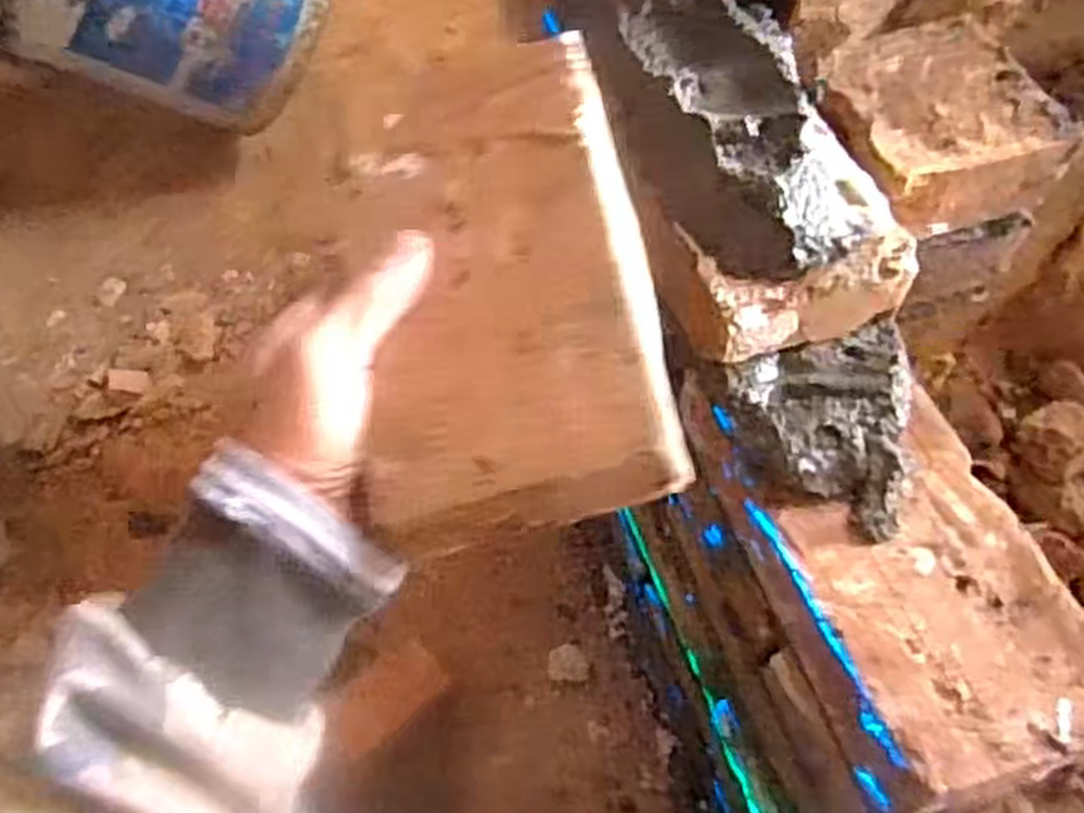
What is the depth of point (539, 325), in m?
0.334
